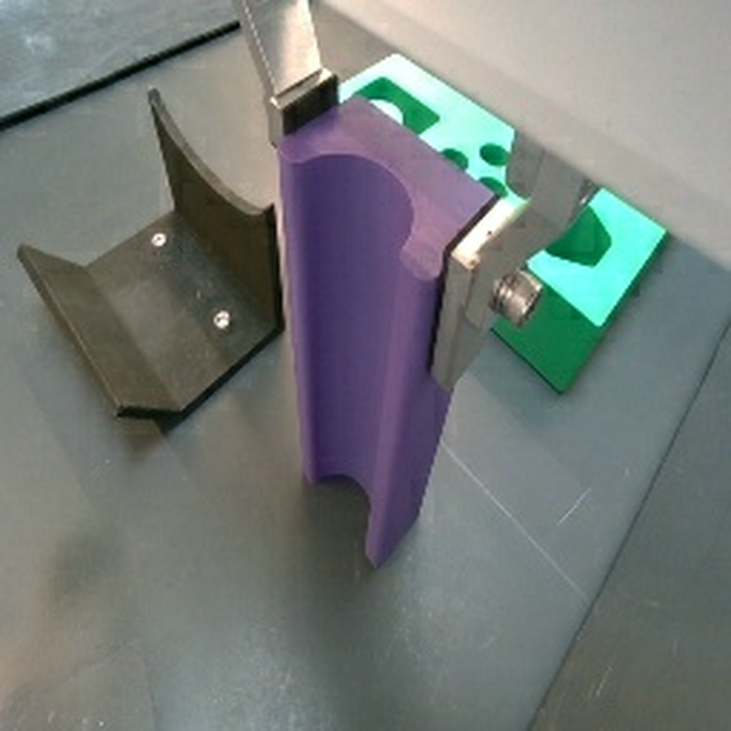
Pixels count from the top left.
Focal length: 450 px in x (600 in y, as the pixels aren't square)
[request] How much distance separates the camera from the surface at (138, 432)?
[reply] 0.252 m
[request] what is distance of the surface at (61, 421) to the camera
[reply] 0.252 m
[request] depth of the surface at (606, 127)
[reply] 0.066 m
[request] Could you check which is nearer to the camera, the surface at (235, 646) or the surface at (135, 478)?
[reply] the surface at (235, 646)
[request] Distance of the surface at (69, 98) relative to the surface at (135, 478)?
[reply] 0.311 m
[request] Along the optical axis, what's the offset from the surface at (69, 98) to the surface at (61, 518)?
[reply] -0.172 m
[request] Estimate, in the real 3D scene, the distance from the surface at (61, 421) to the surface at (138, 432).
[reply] 0.045 m
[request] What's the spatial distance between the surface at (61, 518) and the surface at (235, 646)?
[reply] 0.106 m
